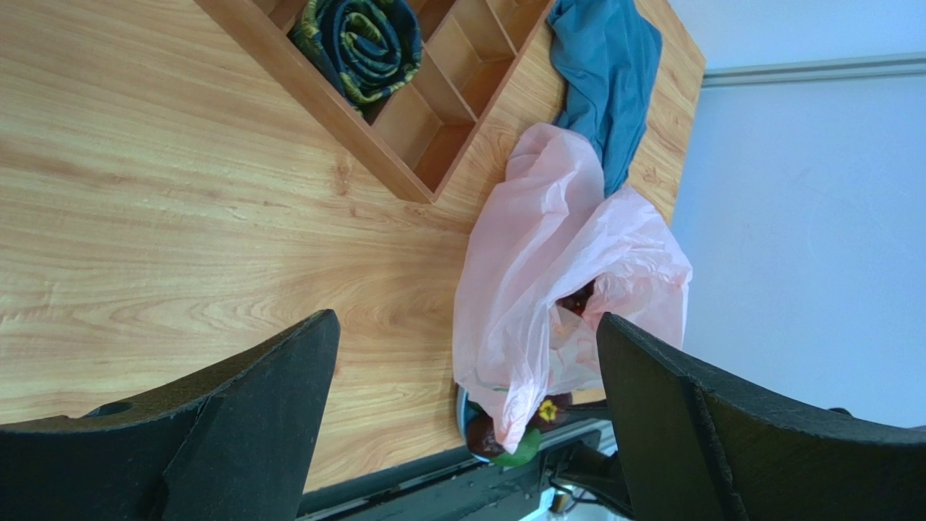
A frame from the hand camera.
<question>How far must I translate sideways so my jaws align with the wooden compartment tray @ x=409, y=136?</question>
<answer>Left: 5.6 centimeters.</answer>
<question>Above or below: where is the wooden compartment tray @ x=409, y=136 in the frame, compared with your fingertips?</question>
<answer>Above.</answer>
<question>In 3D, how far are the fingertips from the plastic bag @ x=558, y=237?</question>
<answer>31.3 centimeters.</answer>
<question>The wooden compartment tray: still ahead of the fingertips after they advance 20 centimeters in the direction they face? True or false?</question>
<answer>True.</answer>
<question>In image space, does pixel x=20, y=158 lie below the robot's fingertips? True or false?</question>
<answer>False.</answer>
